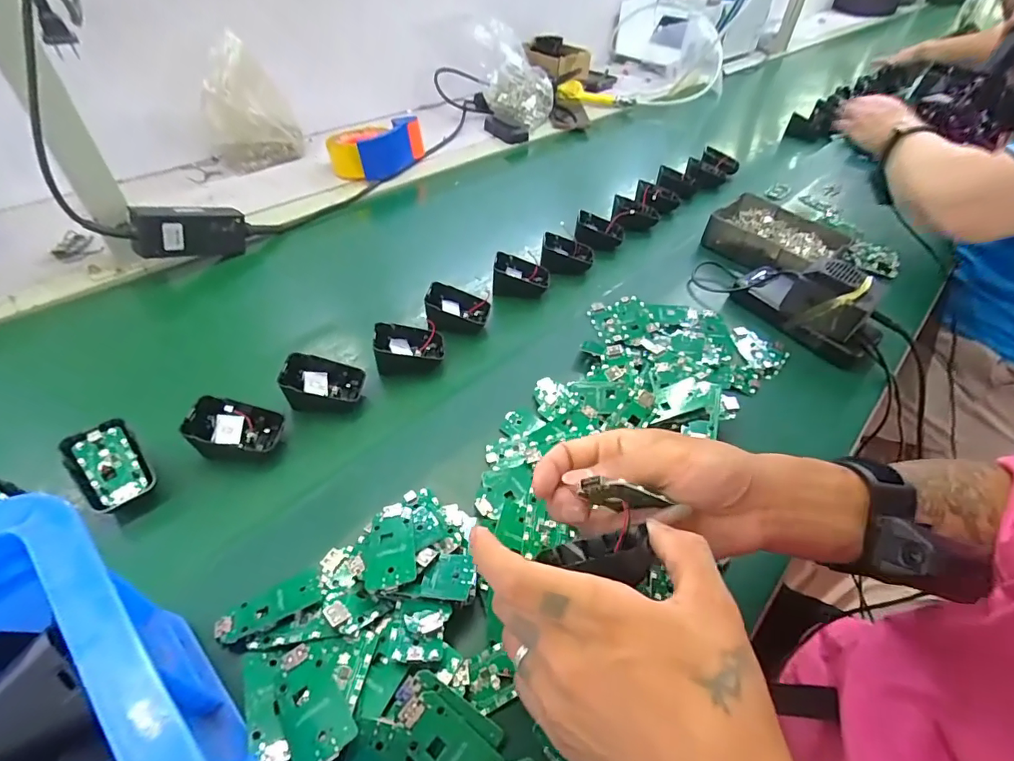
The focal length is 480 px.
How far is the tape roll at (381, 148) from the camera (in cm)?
79.3
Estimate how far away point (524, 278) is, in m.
0.55
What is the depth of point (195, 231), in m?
0.55
